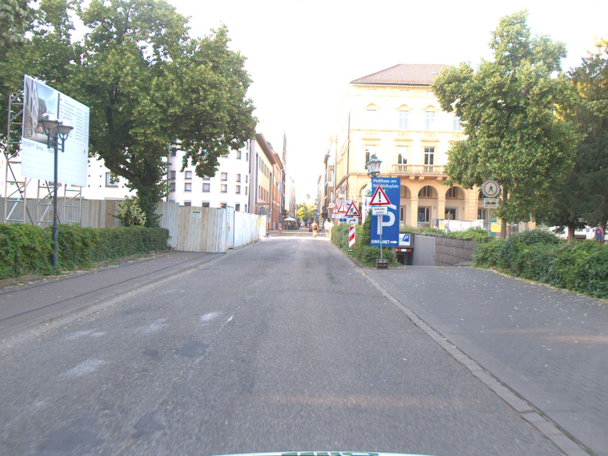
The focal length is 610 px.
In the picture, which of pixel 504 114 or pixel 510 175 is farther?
pixel 504 114

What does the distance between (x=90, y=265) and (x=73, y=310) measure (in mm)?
7728

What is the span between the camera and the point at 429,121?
73779 millimetres

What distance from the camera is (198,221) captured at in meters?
28.5

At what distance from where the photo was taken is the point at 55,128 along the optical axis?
48.8 feet

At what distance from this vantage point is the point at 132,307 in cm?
1153

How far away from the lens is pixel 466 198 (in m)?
73.6

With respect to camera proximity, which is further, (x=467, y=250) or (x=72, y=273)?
(x=467, y=250)

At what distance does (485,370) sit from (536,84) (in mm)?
29615

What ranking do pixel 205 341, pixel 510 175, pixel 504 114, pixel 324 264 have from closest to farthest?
pixel 205 341
pixel 324 264
pixel 510 175
pixel 504 114

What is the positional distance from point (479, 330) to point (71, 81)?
18.6m

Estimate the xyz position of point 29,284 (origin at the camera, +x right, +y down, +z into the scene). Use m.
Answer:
(-5.93, 1.15, 13.19)

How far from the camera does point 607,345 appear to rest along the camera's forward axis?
827 cm

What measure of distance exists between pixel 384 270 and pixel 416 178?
176ft

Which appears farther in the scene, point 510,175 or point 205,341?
point 510,175

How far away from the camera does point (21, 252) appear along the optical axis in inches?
521

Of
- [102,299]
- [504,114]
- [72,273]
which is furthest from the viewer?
[504,114]

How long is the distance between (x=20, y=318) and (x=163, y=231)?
58.2ft

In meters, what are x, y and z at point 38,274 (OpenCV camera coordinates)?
(-6.24, 1.03, 14.34)

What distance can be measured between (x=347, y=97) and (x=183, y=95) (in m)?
58.4

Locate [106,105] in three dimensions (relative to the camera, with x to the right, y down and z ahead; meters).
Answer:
(-7.55, -4.49, 23.40)

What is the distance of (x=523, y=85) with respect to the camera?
33.2 meters

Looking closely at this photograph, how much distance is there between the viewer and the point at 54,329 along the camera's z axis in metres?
8.84
